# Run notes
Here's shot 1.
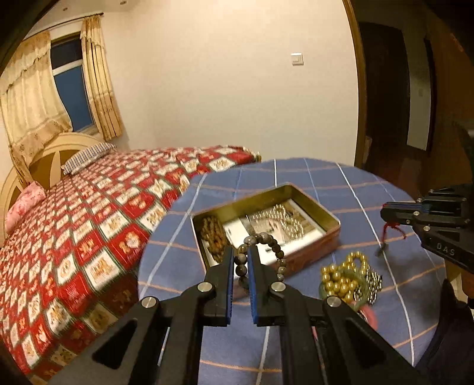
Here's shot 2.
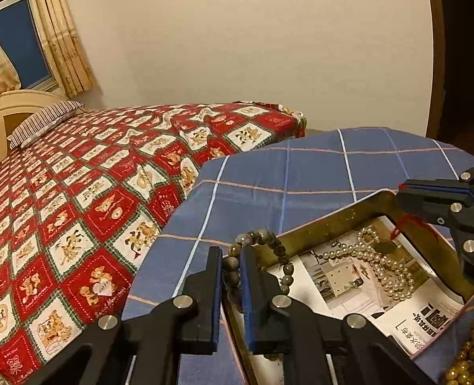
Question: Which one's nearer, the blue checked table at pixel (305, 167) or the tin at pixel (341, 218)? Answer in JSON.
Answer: {"estimate": "tin"}

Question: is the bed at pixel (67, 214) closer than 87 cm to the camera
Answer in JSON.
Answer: {"estimate": true}

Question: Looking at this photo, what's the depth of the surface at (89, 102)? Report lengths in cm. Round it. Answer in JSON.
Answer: {"estimate_cm": 184}

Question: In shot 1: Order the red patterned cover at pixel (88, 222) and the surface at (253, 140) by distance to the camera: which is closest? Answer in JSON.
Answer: {"estimate": "red patterned cover at pixel (88, 222)"}

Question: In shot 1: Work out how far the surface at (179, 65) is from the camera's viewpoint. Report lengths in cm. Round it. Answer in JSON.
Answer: {"estimate_cm": 142}

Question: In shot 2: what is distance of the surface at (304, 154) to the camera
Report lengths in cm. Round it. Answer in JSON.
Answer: {"estimate_cm": 36}

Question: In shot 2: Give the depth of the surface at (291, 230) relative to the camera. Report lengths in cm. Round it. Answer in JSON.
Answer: {"estimate_cm": 21}

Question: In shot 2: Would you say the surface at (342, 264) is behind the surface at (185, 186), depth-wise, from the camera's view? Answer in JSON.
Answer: {"estimate": false}

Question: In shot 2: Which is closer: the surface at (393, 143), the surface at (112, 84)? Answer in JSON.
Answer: {"estimate": "surface at (393, 143)"}

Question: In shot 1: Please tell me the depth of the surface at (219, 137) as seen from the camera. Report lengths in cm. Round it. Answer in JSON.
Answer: {"estimate_cm": 175}

